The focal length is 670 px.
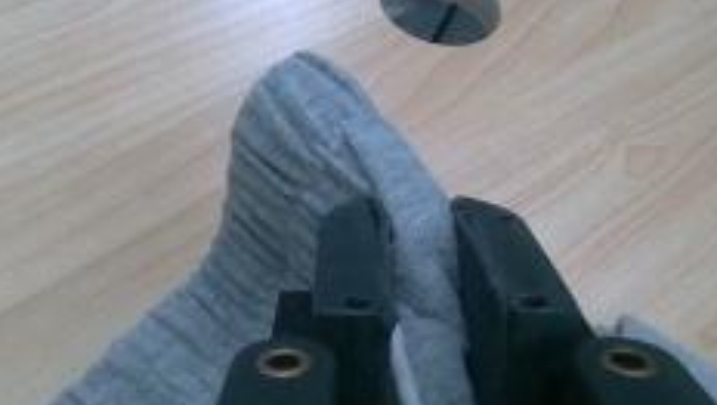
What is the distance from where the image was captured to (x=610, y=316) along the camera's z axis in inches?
7.84

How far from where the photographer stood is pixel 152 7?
24.9 centimetres

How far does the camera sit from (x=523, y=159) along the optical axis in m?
0.230

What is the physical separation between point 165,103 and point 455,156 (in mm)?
99

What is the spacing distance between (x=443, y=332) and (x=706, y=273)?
156 mm

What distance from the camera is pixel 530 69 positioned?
0.840 feet

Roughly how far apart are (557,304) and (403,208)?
0.131 feet

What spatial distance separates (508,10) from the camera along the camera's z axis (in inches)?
10.79

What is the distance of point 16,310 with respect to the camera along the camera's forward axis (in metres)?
0.177

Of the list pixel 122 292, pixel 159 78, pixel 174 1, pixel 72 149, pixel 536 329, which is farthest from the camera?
pixel 174 1

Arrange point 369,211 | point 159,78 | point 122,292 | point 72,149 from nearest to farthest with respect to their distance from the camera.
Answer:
1. point 369,211
2. point 122,292
3. point 72,149
4. point 159,78

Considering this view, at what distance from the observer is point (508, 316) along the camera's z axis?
0.255ft

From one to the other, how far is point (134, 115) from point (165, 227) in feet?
0.148

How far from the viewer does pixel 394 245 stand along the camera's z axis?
0.105m

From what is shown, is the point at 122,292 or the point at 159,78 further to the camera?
the point at 159,78

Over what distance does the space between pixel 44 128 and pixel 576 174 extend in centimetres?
17.5

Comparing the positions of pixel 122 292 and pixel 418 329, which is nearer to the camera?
pixel 418 329

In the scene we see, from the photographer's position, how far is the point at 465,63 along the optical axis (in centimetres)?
25.4

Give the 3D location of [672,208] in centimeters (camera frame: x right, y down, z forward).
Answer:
(10.6, 0.2, 22.7)

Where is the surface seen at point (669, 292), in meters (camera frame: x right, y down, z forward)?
(0.096, 0.028, 0.207)

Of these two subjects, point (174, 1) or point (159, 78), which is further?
point (174, 1)

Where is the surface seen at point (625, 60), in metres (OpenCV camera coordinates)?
(0.105, -0.056, 0.266)
